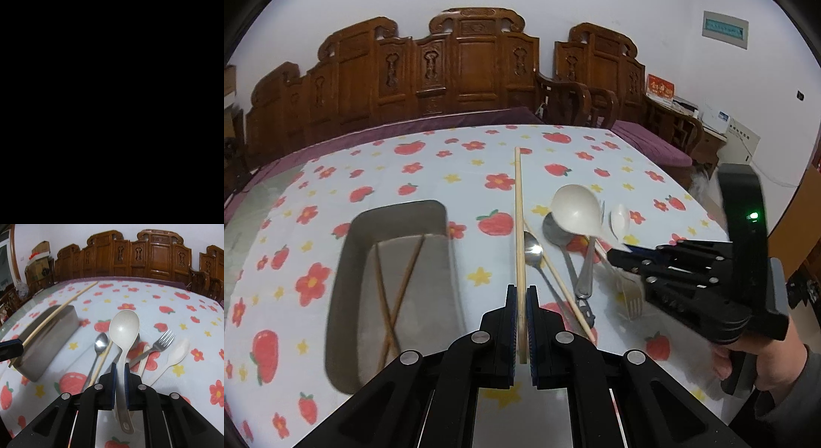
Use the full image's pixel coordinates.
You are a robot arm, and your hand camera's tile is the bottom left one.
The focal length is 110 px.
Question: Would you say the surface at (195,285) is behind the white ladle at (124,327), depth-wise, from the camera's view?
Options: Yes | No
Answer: Yes

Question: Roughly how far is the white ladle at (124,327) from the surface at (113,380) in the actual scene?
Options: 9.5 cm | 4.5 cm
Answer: 9.5 cm

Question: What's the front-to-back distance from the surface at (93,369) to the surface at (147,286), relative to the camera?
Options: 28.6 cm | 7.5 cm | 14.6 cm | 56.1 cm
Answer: 28.6 cm

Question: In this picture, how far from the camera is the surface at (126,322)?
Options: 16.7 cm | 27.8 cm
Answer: 16.7 cm

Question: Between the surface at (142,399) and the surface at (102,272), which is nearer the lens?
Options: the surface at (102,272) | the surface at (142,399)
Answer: the surface at (142,399)

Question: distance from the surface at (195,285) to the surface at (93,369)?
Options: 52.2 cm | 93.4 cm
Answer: 93.4 cm

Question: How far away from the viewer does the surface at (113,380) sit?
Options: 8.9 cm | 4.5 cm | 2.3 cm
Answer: 8.9 cm

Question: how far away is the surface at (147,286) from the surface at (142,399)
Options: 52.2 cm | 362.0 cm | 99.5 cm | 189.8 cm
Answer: 52.2 cm

